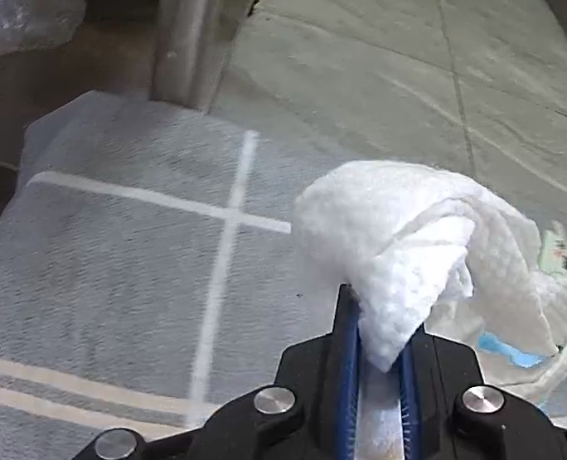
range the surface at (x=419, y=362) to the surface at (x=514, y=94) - 39.4 inches
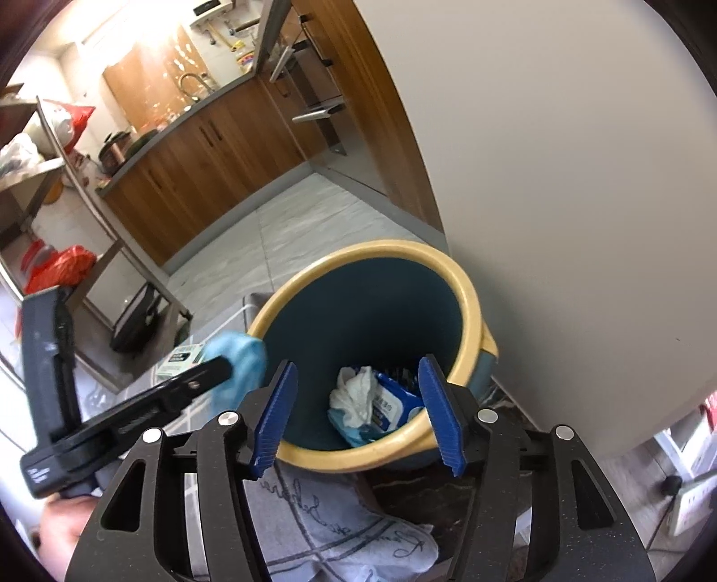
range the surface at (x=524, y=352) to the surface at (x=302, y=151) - 64.4 inches
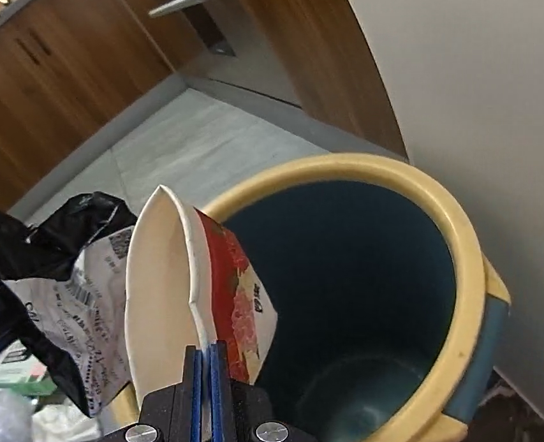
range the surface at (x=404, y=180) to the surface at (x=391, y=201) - 1.1 inches
